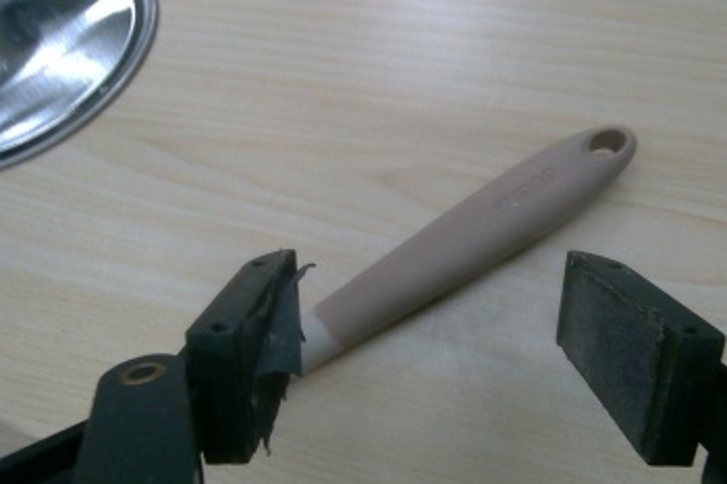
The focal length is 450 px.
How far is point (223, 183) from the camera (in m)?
0.17
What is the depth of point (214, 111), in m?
0.19
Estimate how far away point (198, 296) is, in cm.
15.5
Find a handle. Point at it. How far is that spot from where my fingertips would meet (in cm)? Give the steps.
Where the fingertips would meet: at (423, 275), depth ≈ 11.2 cm
Handle: at (526, 202), depth ≈ 14.9 cm
Forward = object depth − fingertip depth = 14.9 − 11.2 = 3.7 cm
Right of the fingertips ≈ 3.7 cm
Down from the fingertips ≈ -2.2 cm
Distance = √(forward² + right² + down²) = √(3.7² + 3.7² + (-2.2)²) = 5.7 cm
